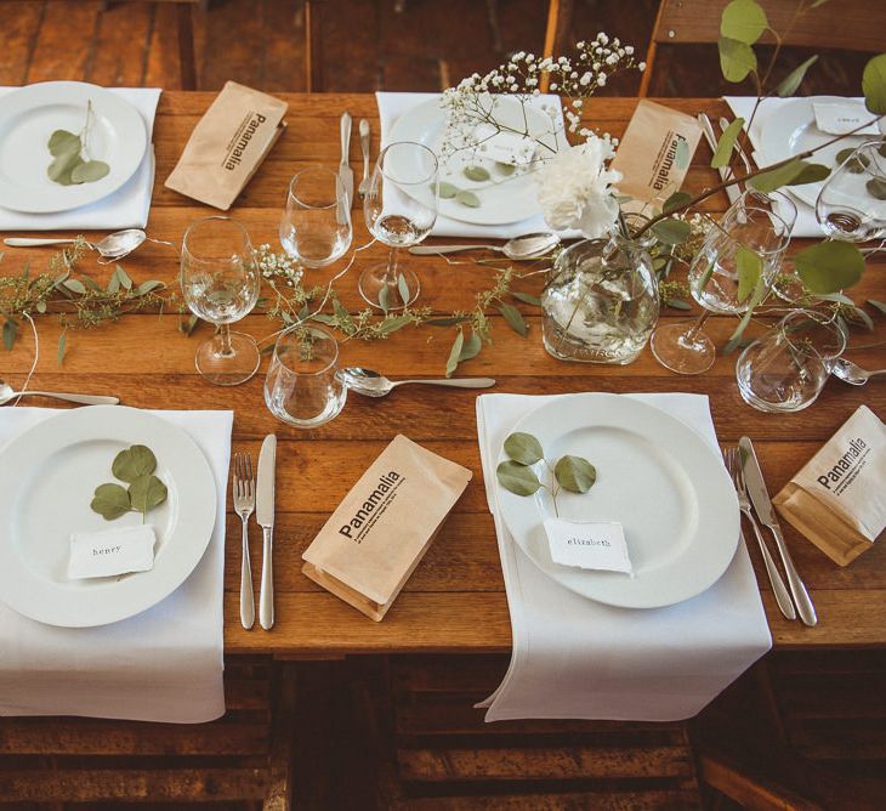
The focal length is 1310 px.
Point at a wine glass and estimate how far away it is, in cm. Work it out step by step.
Location: (722, 274)
Endpoints: (669, 367), (778, 192)
Apparent span = sqrt((778 - 669)^2 + (367 - 192)^2) = 206 px
Physical span ≈ 24.8 cm
Depth = focal length * physical span / apparent span = 1310 * 24.8 / 206 = 157.7 cm
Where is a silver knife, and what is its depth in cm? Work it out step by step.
Location: (267, 526)
Endpoints: (267, 628), (270, 434)
Apparent span = sqrt((270 - 267)^2 + (628 - 434)^2) = 194 px
Physical span ≈ 20.7 cm
Depth = focal length * physical span / apparent span = 1310 * 20.7 / 194 = 139.8 cm
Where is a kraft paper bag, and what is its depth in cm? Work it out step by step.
Location: (385, 525)
Endpoints: (334, 593), (436, 454)
Apparent span = sqrt((436 - 334)^2 + (593 - 454)^2) = 172 px
Physical span ≈ 18.2 cm
Depth = focal length * physical span / apparent span = 1310 * 18.2 / 172 = 138.6 cm
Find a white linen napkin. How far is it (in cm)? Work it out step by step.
Location: (613, 637)
Endpoints: (477, 397), (686, 715)
Apparent span = sqrt((686 - 477)^2 + (715 - 397)^2) = 381 px
Physical span ≈ 39.8 cm
Depth = focal length * physical span / apparent span = 1310 * 39.8 / 381 = 136.8 cm
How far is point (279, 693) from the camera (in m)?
1.639
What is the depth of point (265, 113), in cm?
171.7
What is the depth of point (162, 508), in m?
1.390
